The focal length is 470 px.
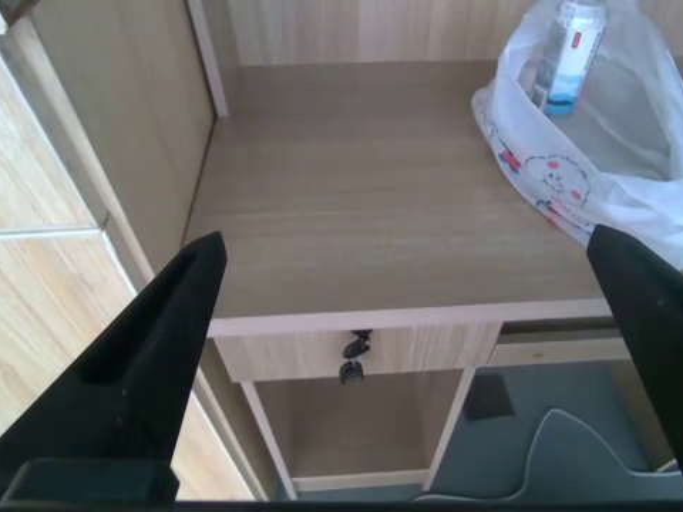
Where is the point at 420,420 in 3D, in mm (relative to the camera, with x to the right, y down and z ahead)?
(157, 327, 911)

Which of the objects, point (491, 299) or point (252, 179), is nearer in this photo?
point (491, 299)

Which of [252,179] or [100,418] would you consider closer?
[100,418]

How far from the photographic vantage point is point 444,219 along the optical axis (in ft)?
1.609

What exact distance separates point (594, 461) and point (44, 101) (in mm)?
1147

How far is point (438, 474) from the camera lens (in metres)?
0.979

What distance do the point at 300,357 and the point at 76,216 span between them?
25.3 centimetres

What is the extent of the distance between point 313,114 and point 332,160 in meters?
0.101

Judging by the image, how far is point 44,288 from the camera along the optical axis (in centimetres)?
38.2

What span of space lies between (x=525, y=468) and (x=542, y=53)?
2.767 feet

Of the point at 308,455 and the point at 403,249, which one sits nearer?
the point at 403,249

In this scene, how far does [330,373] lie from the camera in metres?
0.526

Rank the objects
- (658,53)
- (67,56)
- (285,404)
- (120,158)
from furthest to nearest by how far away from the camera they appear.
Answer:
(285,404) > (658,53) > (120,158) > (67,56)

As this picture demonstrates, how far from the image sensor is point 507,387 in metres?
1.095

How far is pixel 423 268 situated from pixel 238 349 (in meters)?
0.204

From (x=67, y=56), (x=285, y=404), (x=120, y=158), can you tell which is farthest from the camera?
(x=285, y=404)

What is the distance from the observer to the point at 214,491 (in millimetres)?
759

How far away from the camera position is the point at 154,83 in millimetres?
425

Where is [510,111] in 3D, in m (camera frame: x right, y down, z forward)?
(0.179, -0.153, 0.491)

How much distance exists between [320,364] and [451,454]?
64.8 cm

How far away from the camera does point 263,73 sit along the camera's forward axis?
700mm

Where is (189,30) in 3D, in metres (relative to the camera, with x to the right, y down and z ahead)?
(-0.172, -0.256, 0.540)

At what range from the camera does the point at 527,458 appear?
3.257ft
